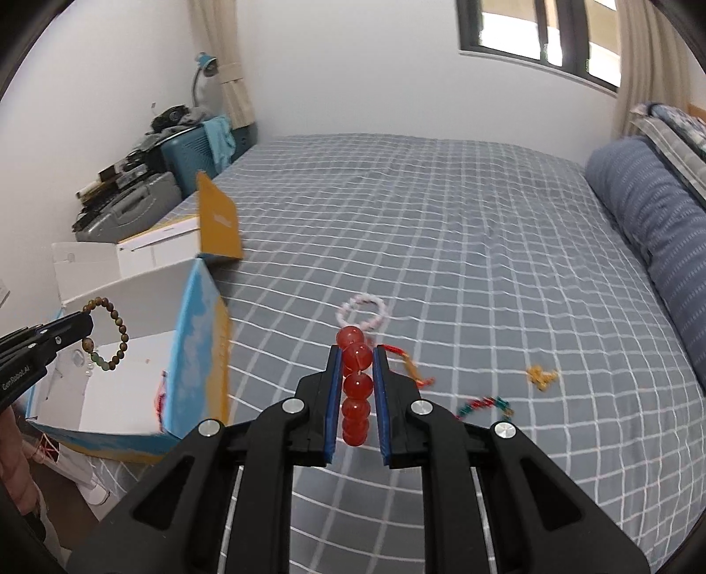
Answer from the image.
am i right that pixel (472, 160) is further from camera than pixel (405, 477)
Return JSON.
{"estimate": true}

What's the extra depth of pixel (498, 283) beyond pixel (433, 359)? In mm, please. Return JSON.
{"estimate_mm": 102}

Estimate the distance from the camera to pixel (461, 273). In mm, please. Return JSON.
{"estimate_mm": 444}

What's the distance to pixel (436, 322) from the camera position? In mm, please. Return JSON.
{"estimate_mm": 363}

If I'm looking through this camera, how far away is pixel (174, 277)? In mm, please. Return JSON.
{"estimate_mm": 311}

In the actual world, pixel (472, 160) is how far from pixel (174, 277)? In mm, please. Return JSON.
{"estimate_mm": 909}

